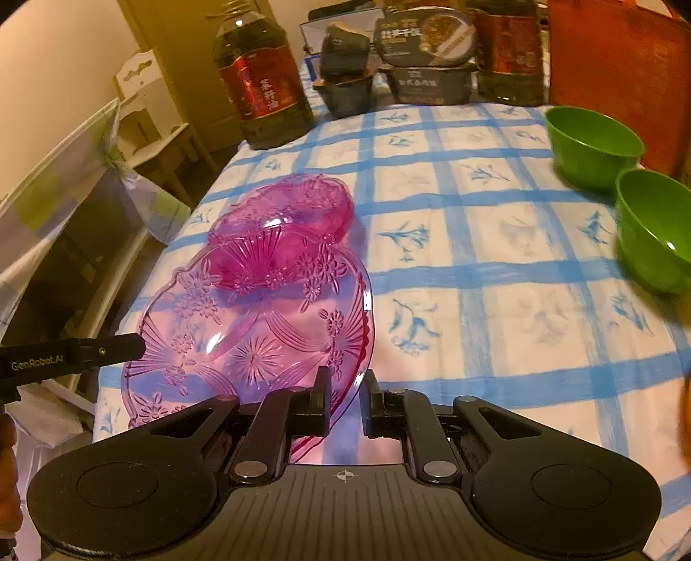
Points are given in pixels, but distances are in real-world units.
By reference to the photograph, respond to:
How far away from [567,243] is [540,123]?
330mm

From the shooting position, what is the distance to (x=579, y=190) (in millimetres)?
324

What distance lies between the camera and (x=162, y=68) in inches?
47.81

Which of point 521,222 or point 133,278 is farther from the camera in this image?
point 133,278

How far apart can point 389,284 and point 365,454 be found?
6.33 inches

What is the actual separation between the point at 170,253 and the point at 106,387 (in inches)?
9.35

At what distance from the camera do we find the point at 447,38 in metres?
0.443

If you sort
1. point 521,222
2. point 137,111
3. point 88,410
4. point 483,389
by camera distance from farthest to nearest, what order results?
1. point 137,111
2. point 88,410
3. point 521,222
4. point 483,389

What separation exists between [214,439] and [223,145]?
238.5 centimetres

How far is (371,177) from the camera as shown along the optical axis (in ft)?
1.430

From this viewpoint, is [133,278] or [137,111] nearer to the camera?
[133,278]

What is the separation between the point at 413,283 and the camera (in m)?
0.306

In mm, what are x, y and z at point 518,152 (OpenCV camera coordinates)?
(260, -219, 399)

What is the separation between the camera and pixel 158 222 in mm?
849

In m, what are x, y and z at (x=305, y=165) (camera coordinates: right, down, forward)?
(-0.066, -0.224, 0.510)

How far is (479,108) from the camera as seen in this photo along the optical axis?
515 mm

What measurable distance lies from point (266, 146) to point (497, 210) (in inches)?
19.16

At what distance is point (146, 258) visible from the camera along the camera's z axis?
0.909m

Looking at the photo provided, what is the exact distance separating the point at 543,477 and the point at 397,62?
69.9 cm

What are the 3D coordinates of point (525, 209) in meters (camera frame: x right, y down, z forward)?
(0.213, -0.105, 0.327)

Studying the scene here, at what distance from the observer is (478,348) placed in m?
0.249

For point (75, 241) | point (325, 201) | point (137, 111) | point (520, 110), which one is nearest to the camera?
point (325, 201)
